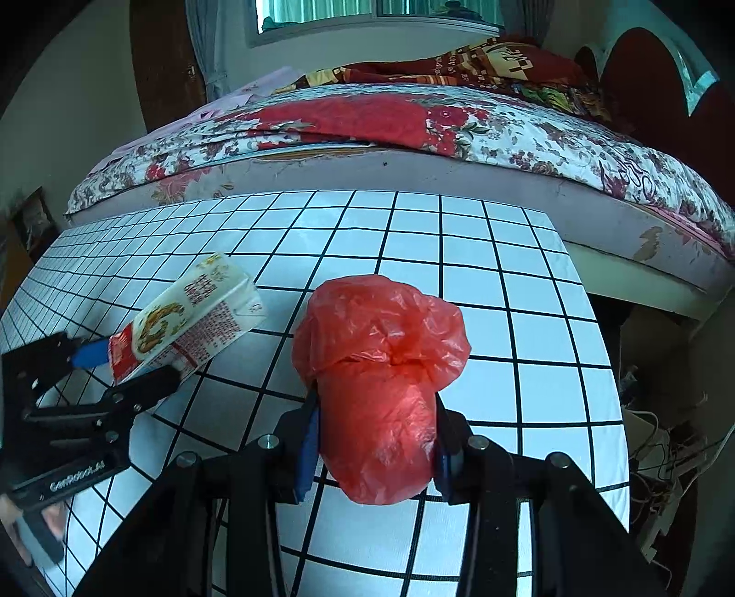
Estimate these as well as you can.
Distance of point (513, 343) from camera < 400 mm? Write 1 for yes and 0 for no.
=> 1
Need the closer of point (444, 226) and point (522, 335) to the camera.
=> point (522, 335)
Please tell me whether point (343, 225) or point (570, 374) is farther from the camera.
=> point (343, 225)
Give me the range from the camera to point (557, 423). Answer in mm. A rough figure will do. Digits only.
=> 116
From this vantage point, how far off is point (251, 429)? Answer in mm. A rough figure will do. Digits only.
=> 129
